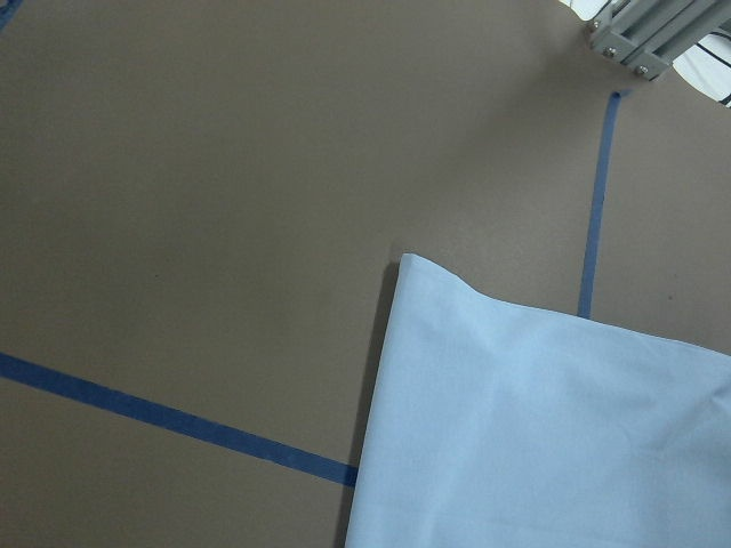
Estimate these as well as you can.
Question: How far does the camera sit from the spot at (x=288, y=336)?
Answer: 29.3 centimeters

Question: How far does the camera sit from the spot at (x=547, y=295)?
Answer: 35.9 centimeters

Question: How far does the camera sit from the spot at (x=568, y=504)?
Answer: 31.7 centimeters

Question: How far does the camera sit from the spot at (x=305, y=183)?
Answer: 32.4 centimeters

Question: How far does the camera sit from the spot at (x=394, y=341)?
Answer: 31.0 centimeters

